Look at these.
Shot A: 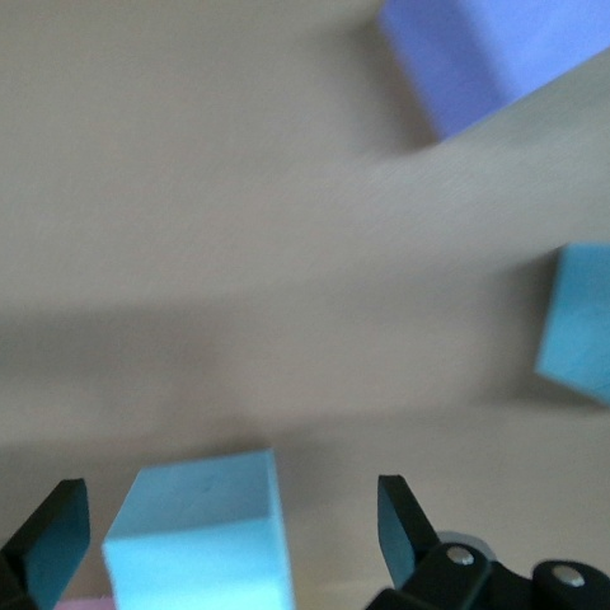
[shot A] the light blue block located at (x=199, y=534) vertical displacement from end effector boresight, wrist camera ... 12 mm down
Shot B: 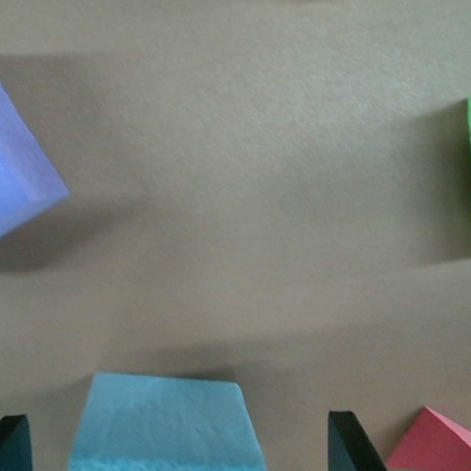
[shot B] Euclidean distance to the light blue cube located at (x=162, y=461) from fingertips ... 14 mm
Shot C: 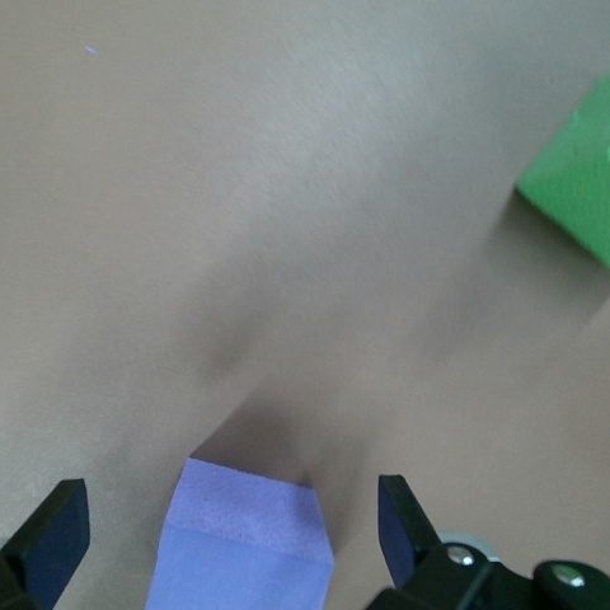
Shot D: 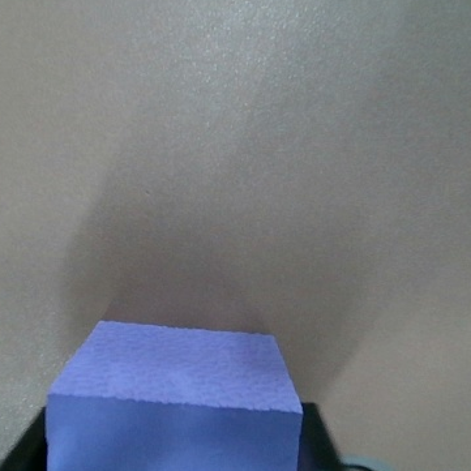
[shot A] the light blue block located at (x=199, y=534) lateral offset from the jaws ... 10 mm to the left
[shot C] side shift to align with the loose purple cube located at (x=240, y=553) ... 2 mm to the right
